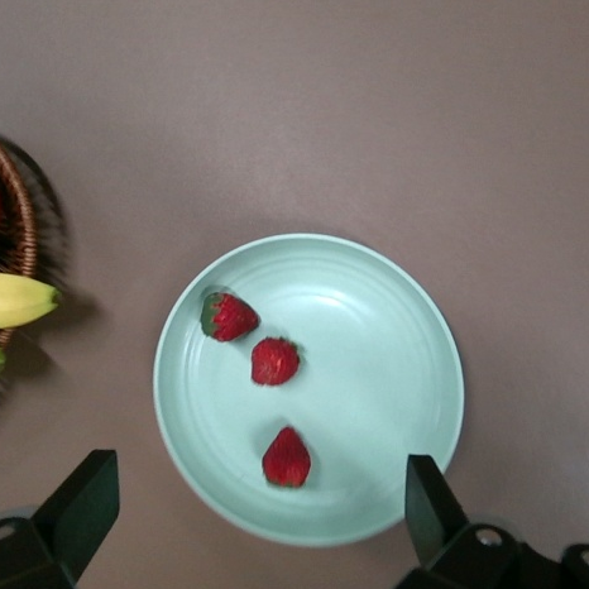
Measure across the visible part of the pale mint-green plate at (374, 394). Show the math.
Actual span ~ 19.8 cm
Edges: (206, 503), (406, 274)
Span in pixels = sqrt((406 - 206)**2 + (503 - 274)**2) = 304 px
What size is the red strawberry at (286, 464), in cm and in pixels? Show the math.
Actual span ~ 3.2 cm
Edges: (274, 483), (302, 441)
Span in pixels = sqrt((302 - 274)**2 + (483 - 441)**2) = 50 px
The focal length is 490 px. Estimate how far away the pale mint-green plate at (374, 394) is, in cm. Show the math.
Depth = focal length * actual span / span in pixels = 490 * 19.8 / 304 = 31.9 cm
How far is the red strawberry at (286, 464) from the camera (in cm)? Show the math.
Depth = focal length * actual span / span in pixels = 490 * 3.2 / 50 = 31.4 cm
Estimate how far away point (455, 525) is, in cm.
11.4
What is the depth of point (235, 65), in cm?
33.5
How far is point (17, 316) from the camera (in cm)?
30.7
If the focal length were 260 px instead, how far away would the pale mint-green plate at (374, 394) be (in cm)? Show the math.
Depth = focal length * actual span / span in pixels = 260 * 19.8 / 304 = 16.9 cm
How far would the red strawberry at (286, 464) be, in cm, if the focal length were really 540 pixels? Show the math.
Depth = focal length * actual span / span in pixels = 540 * 3.2 / 50 = 34.6 cm
